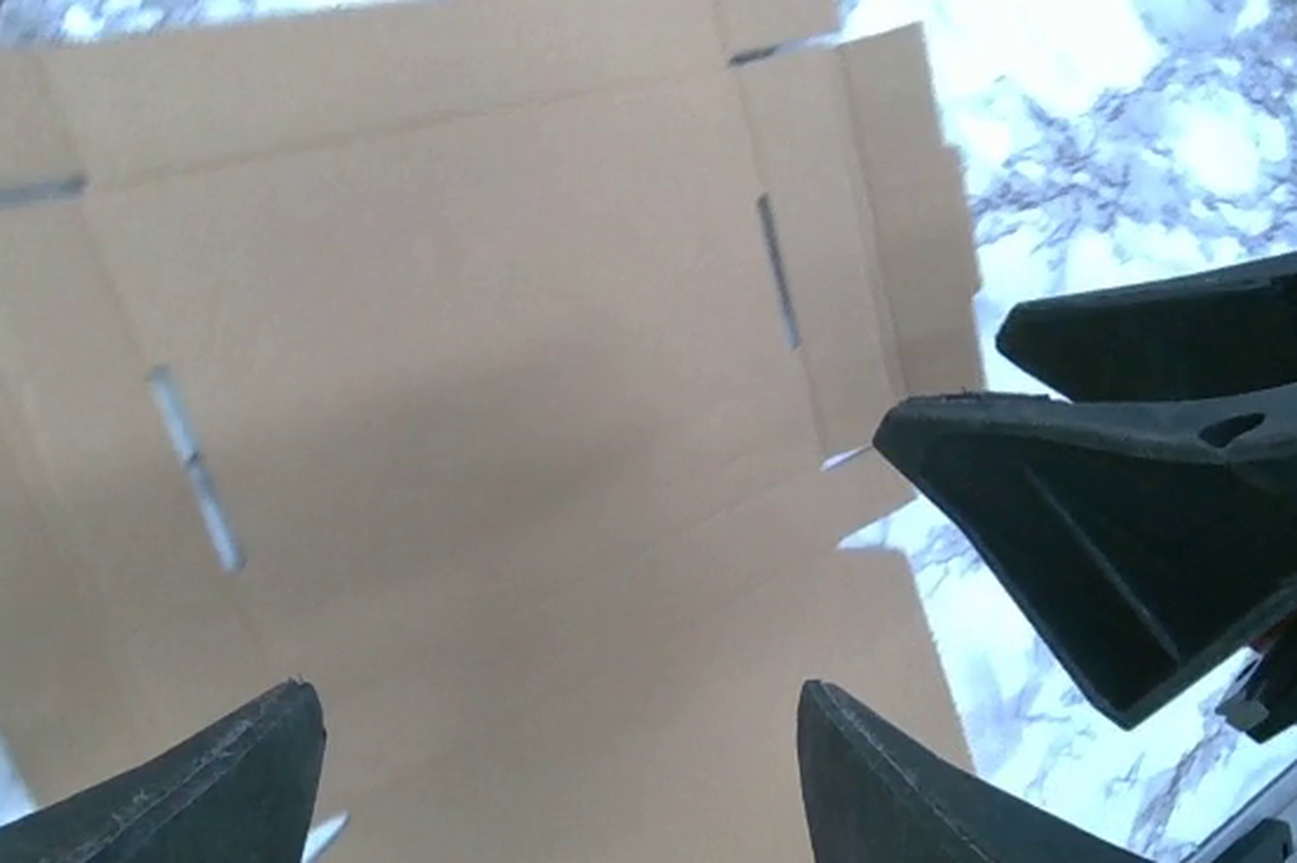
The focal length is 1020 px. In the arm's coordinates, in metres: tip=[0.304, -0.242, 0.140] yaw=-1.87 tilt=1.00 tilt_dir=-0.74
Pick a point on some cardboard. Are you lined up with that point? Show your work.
Cardboard: at (439, 259)
Going straight down, the gripper lands at: (293, 646)
Error right in the image ~ 0.038 m
Error up in the image ~ 0.103 m
Image right, in the arm's axes = (cos(yaw), sin(yaw)) = (cos(-1.87), sin(-1.87)) = (-0.295, -0.956)
Image up, in the arm's axes = (-sin(yaw), cos(yaw)) = (0.956, -0.295)
Move = error right * image right + error up * image up = 0.038 * (-0.295, -0.956) + 0.103 * (0.956, -0.295) = (0.087, -0.067) m
Target = tip + move = (0.304, -0.242) + (0.087, -0.067) = (0.391, -0.309) m
Length of the move = sqrt(0.087**2 + (-0.067)**2) = 0.110 m
Lined up (within 0.02 m)? 0.110 >= 0.02, so no
